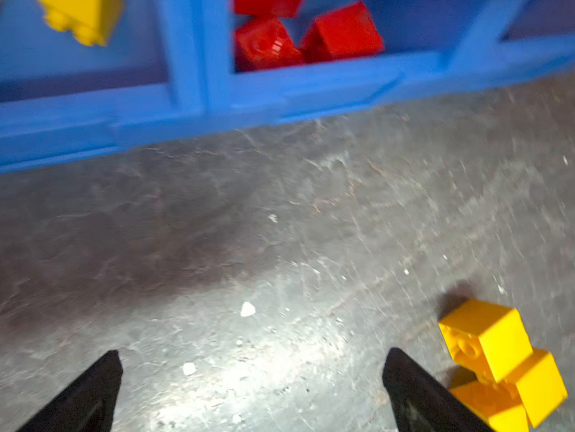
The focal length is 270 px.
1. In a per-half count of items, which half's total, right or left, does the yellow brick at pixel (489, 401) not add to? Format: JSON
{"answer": "left"}
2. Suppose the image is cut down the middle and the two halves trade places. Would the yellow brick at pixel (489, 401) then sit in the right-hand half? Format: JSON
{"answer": "no"}
